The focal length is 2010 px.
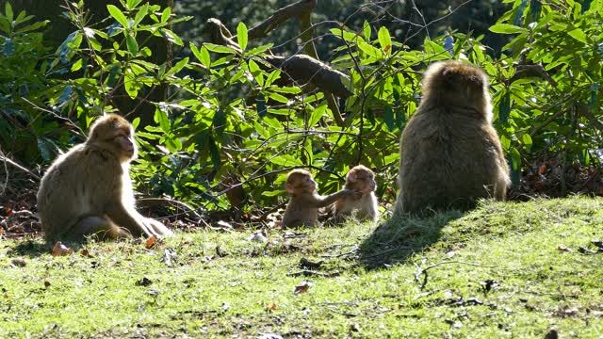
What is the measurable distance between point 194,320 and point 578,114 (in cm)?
1066

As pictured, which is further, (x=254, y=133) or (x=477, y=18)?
(x=477, y=18)

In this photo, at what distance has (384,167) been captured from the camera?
73.1ft

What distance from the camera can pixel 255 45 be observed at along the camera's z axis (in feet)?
135

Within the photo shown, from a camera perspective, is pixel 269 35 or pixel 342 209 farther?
pixel 269 35

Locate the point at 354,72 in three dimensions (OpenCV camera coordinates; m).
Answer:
(0.56, -1.01, 21.11)

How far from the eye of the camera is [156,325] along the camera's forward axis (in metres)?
11.2

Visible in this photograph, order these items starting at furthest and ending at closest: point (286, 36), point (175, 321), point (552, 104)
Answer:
point (286, 36) → point (552, 104) → point (175, 321)

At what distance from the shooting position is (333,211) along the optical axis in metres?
20.4

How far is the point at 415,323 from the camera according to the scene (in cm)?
1073

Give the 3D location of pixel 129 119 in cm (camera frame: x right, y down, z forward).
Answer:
(-216, -63, 2536)

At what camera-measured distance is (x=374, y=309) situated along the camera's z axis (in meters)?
11.4

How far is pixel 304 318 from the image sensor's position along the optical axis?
36.7ft

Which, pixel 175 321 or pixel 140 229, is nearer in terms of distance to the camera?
pixel 175 321

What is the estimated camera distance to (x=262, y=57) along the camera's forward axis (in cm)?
2323

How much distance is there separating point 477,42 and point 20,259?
6898 mm

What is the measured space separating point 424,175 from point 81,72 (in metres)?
10.2

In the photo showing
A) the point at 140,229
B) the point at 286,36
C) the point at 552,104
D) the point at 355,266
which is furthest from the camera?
the point at 286,36

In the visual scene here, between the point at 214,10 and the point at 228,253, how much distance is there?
92.7 ft

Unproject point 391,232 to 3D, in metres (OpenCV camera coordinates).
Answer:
(0.65, 0.45, 14.59)

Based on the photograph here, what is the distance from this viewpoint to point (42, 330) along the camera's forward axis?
36.8 ft

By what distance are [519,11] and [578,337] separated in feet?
30.0

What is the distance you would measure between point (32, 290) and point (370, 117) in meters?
8.55
